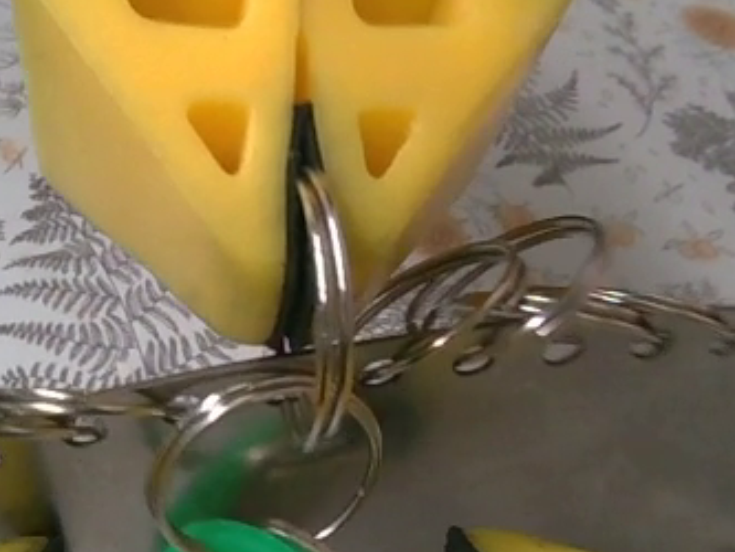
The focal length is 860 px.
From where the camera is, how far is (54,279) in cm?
32.1

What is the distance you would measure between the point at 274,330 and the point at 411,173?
0.019 m

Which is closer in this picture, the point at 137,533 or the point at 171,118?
the point at 171,118

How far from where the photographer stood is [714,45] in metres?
0.503

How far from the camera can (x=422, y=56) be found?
76mm

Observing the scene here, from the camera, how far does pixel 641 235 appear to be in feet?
1.288

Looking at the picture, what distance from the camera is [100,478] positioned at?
0.280ft

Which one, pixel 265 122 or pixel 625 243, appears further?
pixel 625 243

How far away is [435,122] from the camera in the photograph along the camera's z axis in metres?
0.076

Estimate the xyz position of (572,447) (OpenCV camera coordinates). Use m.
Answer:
(0.025, 0.021, 0.113)

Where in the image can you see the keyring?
(321, 248)

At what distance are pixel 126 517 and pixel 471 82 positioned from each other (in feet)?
0.189

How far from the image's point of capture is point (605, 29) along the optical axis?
0.497 metres

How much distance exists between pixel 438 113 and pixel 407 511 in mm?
54

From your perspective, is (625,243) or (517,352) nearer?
(517,352)

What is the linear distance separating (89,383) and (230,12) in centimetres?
24.2

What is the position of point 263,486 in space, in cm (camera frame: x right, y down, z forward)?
(-1.1, 2.3, 9.3)

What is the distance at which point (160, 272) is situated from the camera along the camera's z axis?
83mm
